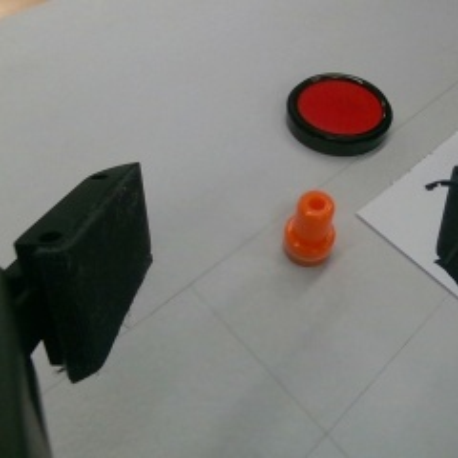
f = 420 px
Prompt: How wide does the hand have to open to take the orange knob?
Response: 1.0 inches

